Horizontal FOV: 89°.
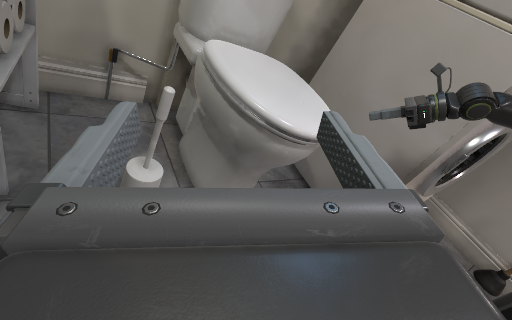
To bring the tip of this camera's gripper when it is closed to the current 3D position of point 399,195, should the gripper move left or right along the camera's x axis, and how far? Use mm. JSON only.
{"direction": "right", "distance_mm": 60}

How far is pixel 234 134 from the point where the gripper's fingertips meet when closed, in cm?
51.2

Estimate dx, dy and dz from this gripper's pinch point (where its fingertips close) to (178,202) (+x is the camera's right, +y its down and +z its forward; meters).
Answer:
(-0.008, 0.036, -0.090)

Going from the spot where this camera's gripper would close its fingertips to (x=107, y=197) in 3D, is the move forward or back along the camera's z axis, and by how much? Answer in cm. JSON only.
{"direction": "back", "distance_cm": 9.1}

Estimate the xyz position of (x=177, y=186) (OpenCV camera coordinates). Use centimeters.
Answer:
(-26.9, 9.1, 88.9)

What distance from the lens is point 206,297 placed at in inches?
2.02

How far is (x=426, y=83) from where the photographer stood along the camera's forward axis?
33.40 inches

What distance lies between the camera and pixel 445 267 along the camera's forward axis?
0.204 ft

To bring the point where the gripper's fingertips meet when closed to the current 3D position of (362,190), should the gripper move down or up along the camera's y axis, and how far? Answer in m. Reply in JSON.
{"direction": "down", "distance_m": 0.034}

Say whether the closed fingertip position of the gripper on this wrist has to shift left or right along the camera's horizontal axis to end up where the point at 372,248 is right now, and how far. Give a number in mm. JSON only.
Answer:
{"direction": "right", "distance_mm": 43}

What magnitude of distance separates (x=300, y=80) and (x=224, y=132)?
0.342 metres

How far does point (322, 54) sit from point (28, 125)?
1320 millimetres

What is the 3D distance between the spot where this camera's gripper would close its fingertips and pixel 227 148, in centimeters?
60.2

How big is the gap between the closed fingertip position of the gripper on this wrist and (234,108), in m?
0.486

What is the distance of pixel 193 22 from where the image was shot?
0.815 m

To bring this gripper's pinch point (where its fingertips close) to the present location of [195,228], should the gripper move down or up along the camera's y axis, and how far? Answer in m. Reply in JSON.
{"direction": "down", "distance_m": 0.041}

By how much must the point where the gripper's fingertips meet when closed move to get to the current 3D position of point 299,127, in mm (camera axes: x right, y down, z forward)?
(114, -50, 433)

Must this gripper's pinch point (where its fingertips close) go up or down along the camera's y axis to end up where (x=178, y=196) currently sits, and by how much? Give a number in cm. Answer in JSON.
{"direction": "down", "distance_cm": 3.5}

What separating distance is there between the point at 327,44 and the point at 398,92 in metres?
0.614

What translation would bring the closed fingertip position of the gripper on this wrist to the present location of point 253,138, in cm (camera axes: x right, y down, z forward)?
(0.8, -2.9, 47.8)
